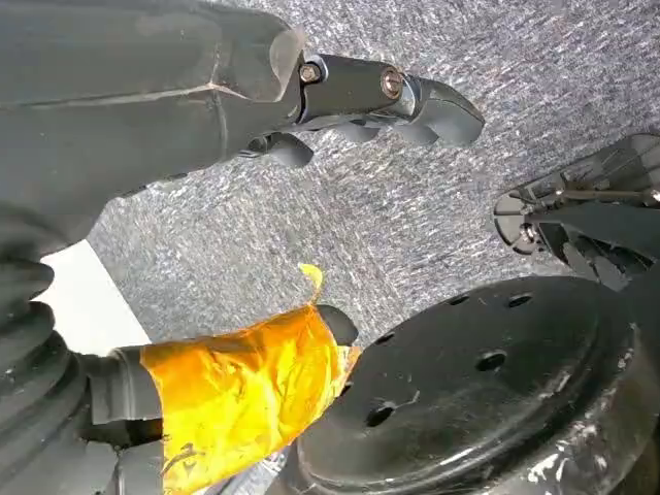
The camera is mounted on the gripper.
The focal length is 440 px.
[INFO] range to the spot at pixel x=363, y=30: 24.0 inches.
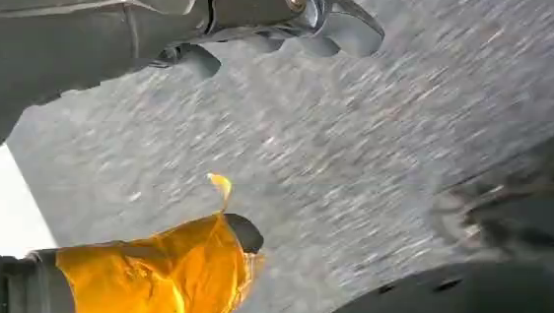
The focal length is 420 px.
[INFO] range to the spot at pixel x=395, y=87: 23.4 inches.
